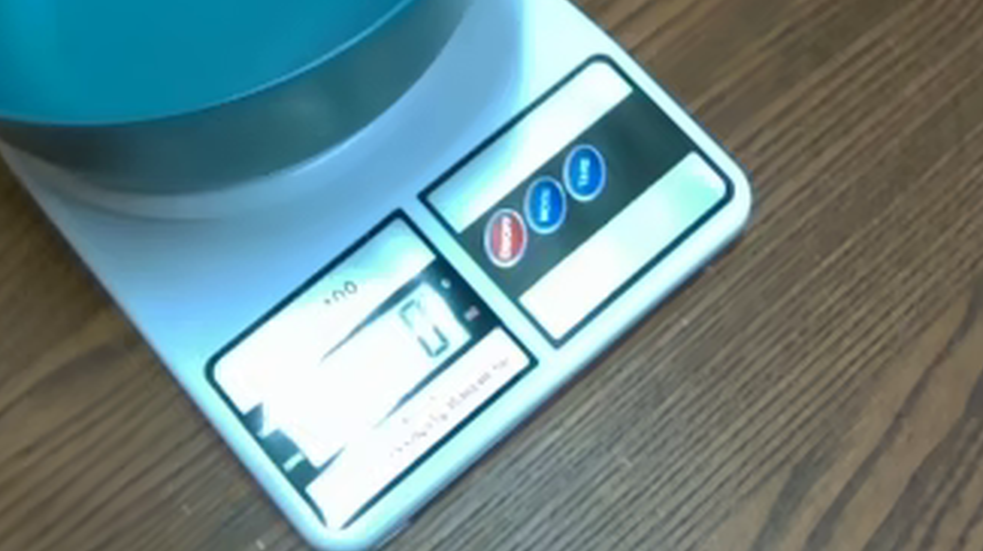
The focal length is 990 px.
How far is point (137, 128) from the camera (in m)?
0.185
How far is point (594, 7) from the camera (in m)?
0.305
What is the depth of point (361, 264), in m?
0.259
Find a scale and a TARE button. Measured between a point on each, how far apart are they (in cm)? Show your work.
Scale: pixel (370, 298), depth ≈ 25.7 cm
TARE button: pixel (585, 171), depth ≈ 26.6 cm
Offset across the image ≈ 6.7 cm
Depth offset = 26.6 - 25.7 = 0.9 cm
Distance = sqrt(offset across the image^2 + depth offset^2) = sqrt(6.7^2 + 0.9^2) = 6.8 cm
